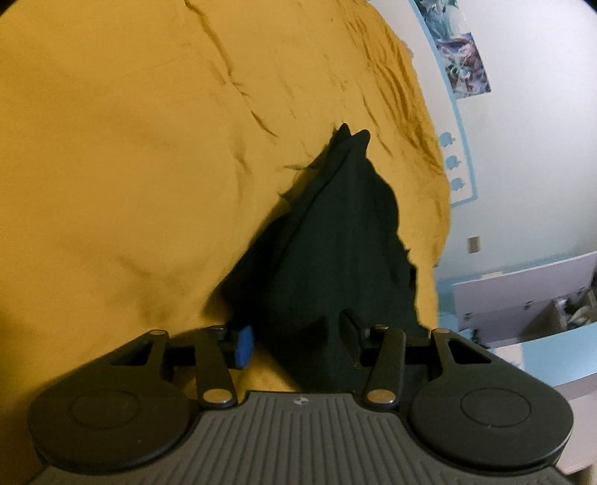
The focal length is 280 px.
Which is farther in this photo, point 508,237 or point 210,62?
point 508,237

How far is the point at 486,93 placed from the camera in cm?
131.3

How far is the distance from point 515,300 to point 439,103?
5.302ft

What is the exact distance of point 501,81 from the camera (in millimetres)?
1216

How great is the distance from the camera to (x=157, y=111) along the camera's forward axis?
125mm

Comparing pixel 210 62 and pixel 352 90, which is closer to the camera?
pixel 210 62

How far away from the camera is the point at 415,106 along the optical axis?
1227 mm

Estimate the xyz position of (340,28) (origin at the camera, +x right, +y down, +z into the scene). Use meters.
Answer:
(0.122, -0.706, 0.669)

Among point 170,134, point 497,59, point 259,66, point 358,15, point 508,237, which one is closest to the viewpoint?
point 170,134

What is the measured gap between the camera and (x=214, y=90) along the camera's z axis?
0.168 m

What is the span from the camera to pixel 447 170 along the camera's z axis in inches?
67.79

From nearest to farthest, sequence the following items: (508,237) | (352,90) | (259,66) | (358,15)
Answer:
(259,66) < (352,90) < (358,15) < (508,237)

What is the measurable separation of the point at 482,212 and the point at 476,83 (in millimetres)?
1006

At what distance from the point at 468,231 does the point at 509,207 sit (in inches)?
16.28

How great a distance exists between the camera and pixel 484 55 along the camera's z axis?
3.766ft

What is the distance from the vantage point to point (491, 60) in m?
1.148

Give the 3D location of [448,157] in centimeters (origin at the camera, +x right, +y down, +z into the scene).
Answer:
(101.5, -65.5, 166.2)

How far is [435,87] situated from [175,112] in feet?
6.017

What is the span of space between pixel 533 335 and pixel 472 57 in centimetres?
241.3

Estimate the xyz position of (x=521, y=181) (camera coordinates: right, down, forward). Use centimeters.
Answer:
(165.6, -53.5, 157.3)

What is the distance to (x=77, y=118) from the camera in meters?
0.082

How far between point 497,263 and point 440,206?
108.1 cm

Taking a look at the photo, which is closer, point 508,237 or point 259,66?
point 259,66
